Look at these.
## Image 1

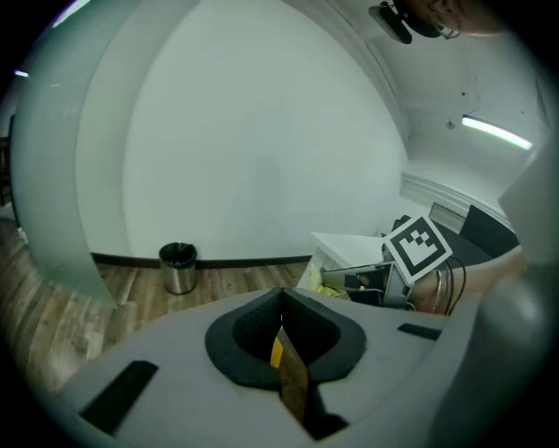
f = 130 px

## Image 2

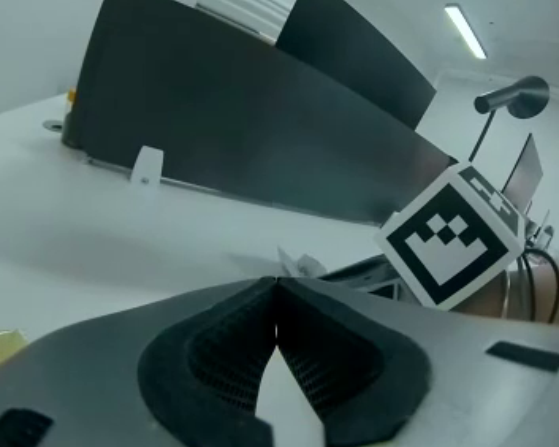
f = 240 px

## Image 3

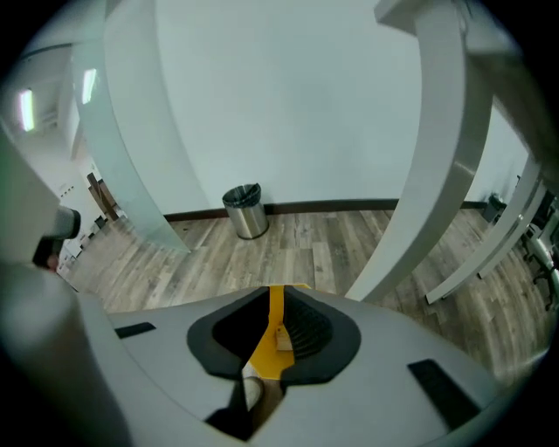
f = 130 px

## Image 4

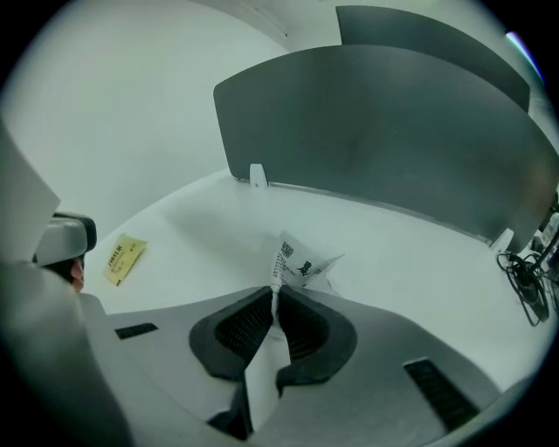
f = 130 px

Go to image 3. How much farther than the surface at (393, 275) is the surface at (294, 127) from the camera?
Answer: 48.4 centimeters
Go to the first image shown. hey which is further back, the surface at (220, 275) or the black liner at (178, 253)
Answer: the surface at (220, 275)
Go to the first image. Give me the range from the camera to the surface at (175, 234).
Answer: 79.8 centimeters
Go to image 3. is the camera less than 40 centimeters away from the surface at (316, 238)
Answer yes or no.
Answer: no
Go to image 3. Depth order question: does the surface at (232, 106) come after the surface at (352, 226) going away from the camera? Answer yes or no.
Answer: no
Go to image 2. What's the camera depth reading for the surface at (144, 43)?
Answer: 21.5 centimeters
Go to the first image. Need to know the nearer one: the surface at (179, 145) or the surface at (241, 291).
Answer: the surface at (179, 145)
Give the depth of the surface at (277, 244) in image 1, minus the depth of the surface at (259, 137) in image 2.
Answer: 95.6 centimeters
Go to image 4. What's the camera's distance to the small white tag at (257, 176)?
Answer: 29.1 centimeters
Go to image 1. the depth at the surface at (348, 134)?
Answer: 114.4 centimeters
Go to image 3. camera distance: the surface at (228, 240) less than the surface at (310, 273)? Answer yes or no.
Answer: no
